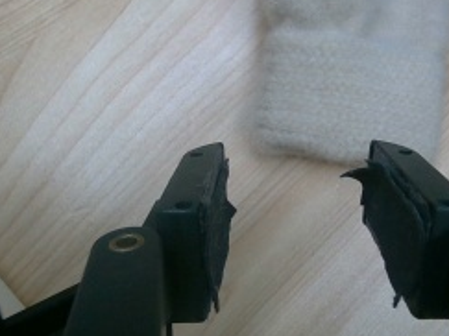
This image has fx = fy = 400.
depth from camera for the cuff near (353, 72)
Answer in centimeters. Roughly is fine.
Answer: 18 centimeters
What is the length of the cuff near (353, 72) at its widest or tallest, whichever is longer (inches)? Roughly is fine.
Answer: 3 inches
